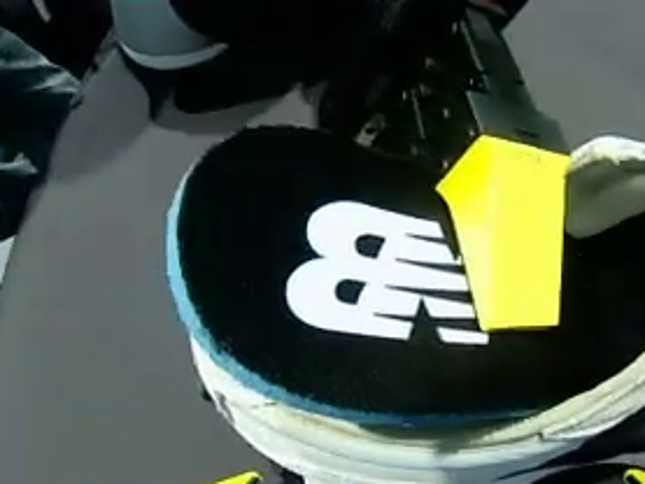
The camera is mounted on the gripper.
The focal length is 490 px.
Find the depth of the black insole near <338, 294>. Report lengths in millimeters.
I'd estimate 86 mm.
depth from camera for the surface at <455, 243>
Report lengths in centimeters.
Approximately 10.1 cm.
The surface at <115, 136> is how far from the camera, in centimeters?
Roughly 39.1 cm from the viewpoint.
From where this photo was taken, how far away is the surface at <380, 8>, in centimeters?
The camera is 13.4 cm from the surface at <380, 8>.
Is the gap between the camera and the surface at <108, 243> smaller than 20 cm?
no
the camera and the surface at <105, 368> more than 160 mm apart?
yes
